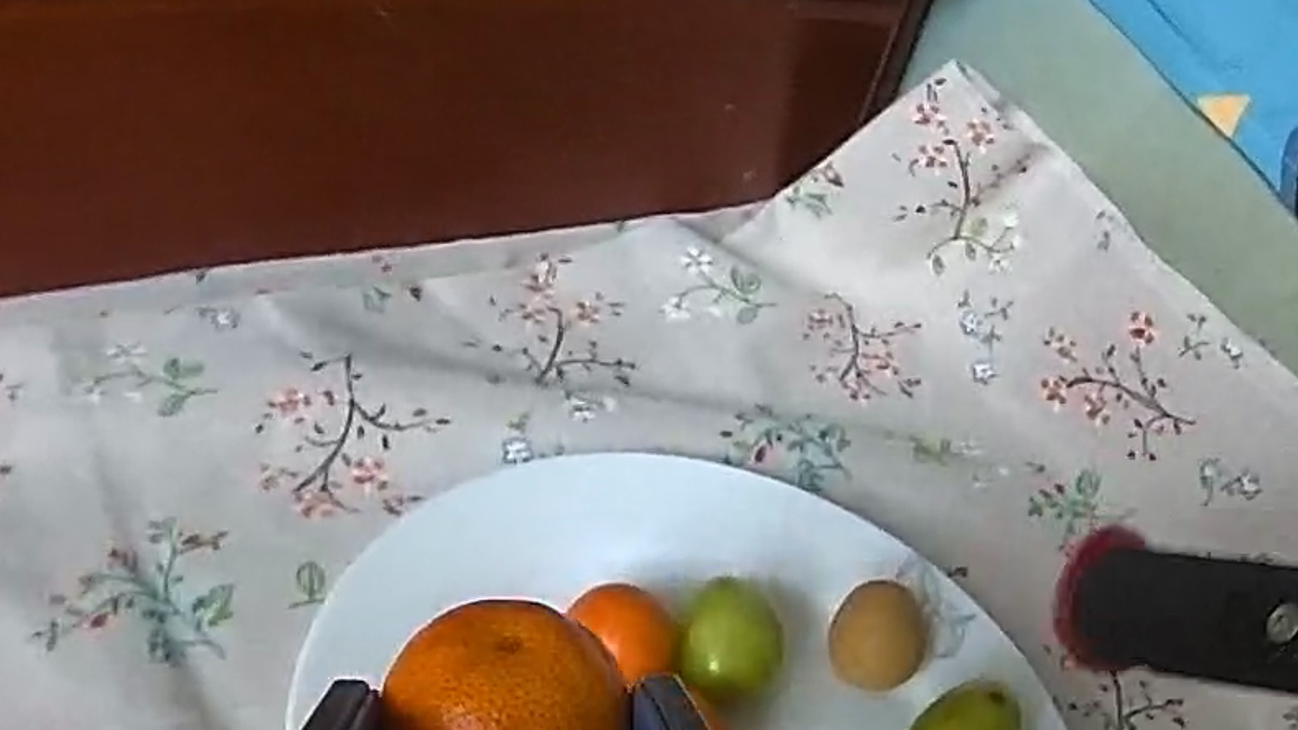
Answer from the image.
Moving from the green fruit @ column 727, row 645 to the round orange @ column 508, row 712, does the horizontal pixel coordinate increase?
no
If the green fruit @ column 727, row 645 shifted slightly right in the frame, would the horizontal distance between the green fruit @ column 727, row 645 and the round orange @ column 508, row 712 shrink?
no
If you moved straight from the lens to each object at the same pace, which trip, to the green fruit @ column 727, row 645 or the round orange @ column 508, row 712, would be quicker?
the round orange
